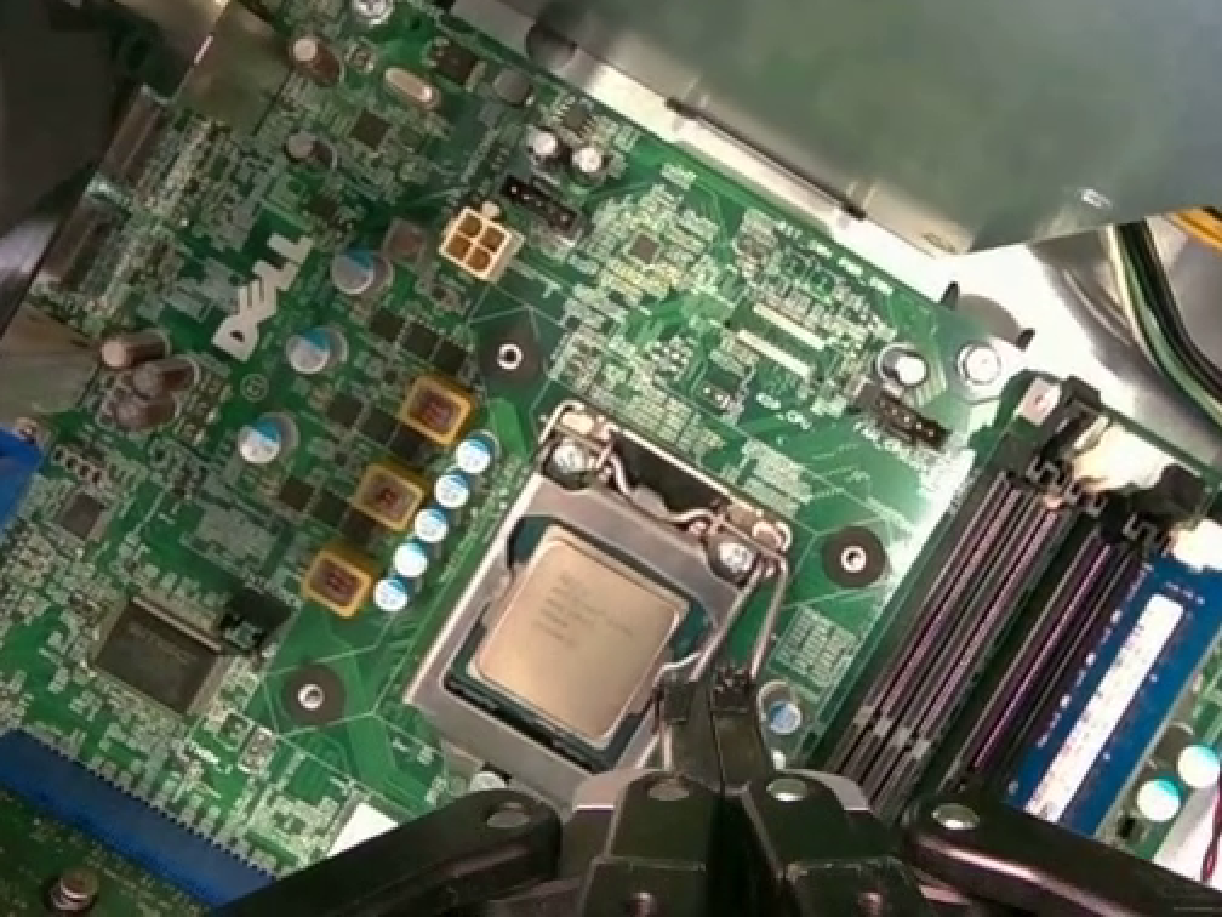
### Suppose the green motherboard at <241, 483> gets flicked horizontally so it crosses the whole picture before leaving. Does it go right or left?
right

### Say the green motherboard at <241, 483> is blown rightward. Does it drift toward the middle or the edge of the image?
the middle

